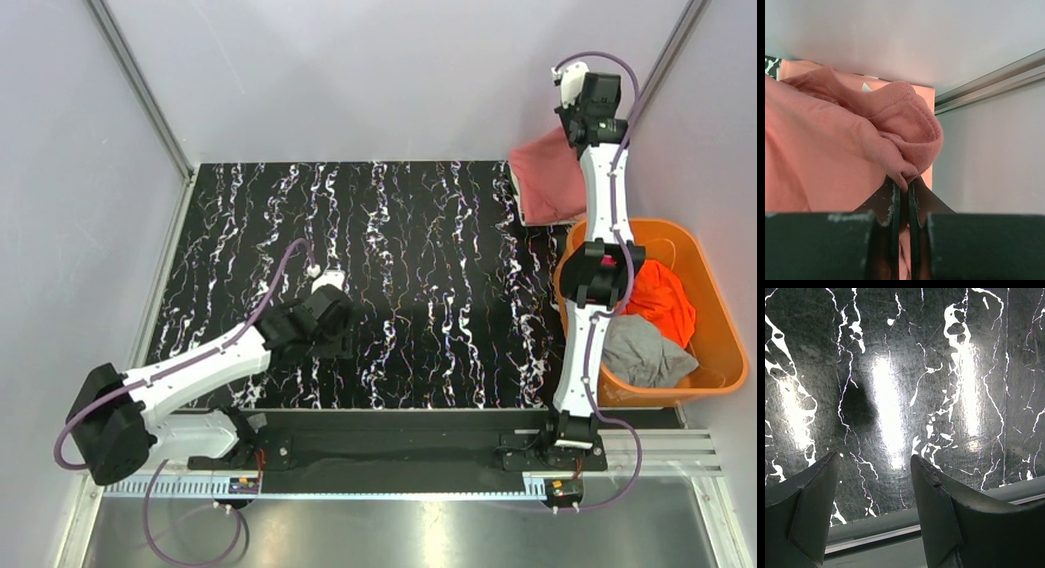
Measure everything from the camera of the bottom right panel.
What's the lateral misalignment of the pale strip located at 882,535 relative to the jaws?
Maybe 0.3 inches right.
